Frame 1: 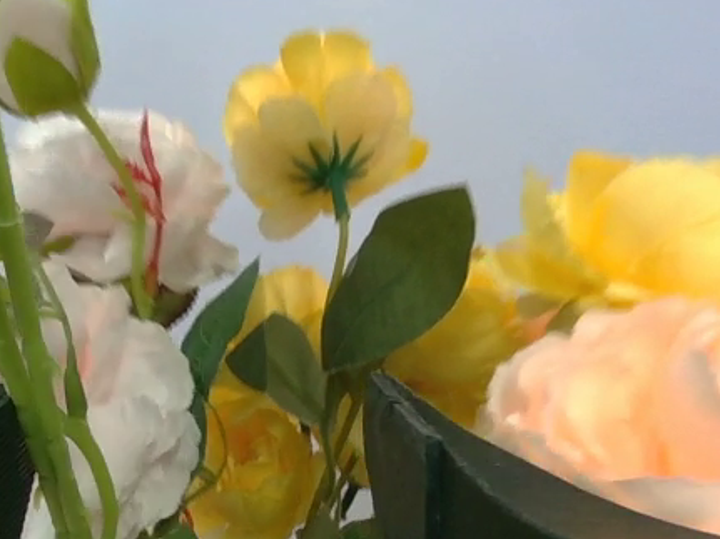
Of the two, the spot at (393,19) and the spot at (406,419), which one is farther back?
the spot at (393,19)
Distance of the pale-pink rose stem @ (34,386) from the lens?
4.5 in
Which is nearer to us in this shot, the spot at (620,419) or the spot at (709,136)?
the spot at (620,419)
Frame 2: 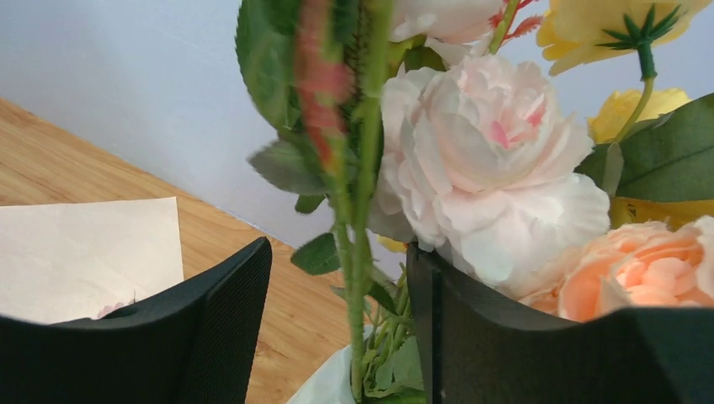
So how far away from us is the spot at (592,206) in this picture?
4.0 in
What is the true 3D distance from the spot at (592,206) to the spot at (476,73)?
2.0 in
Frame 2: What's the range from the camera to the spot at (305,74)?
3.6 in
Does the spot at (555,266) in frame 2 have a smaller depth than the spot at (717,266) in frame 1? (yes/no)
yes
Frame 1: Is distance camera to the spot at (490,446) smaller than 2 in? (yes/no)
no
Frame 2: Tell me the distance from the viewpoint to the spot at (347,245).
4.6 in
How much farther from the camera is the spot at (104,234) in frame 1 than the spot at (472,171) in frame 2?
2.5 in
